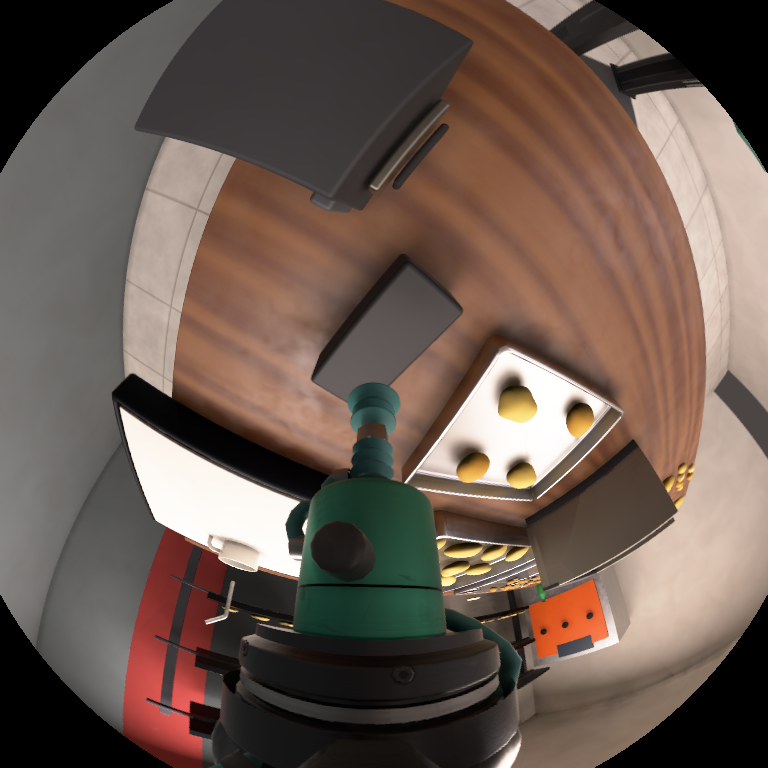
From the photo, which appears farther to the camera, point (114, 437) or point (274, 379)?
point (114, 437)

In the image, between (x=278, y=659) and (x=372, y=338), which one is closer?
(x=278, y=659)

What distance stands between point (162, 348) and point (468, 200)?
1592 mm

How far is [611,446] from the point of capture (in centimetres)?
35.2

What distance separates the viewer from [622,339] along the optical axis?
0.745 feet

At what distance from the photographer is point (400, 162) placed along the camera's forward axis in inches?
3.21

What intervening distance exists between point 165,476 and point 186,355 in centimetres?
22.8

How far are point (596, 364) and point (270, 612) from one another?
5.199 feet

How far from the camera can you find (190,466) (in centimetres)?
27.5

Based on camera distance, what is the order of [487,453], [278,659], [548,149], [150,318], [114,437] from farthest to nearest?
[114,437] > [150,318] > [487,453] > [548,149] > [278,659]

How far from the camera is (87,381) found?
78.3 centimetres

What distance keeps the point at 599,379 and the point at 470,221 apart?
0.853ft

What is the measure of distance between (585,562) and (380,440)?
538mm

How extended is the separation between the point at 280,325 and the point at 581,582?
3.00m

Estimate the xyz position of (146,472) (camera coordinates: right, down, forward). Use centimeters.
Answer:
(-40.5, 15.1, 30.2)

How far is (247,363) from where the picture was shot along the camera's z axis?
0.806 feet

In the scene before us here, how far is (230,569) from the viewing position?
4.346ft

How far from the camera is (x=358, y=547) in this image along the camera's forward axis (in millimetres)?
43

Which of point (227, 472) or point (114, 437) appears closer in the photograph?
point (227, 472)

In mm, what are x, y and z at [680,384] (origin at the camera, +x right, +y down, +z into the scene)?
(564, 1, 271)

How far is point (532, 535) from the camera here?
0.45 meters

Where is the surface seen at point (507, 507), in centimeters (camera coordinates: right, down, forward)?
(24.3, 24.3, 44.1)

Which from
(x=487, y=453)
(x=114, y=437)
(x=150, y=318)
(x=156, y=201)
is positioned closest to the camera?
(x=487, y=453)
